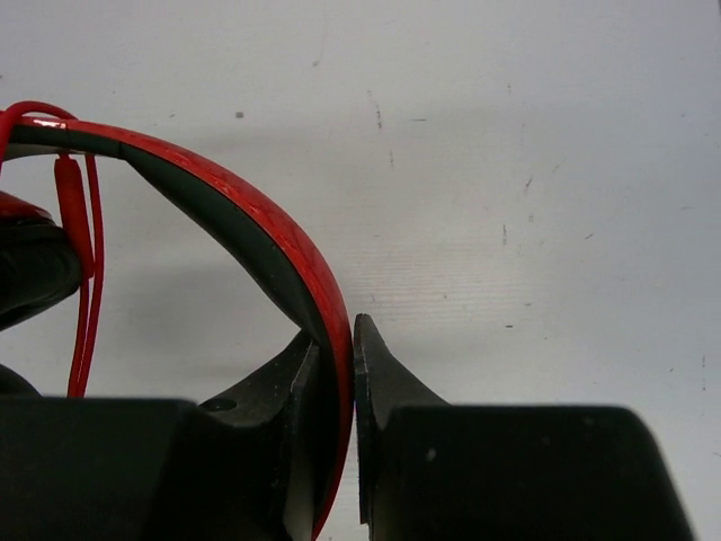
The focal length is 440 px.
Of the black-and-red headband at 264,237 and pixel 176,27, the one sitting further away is pixel 176,27.
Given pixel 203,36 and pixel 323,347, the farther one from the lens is pixel 203,36.
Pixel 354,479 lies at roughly 31.9 centimetres from the camera.
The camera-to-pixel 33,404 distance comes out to 3.5 centimetres.
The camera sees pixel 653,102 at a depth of 34.0 centimetres.
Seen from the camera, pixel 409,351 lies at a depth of 32.8 centimetres.
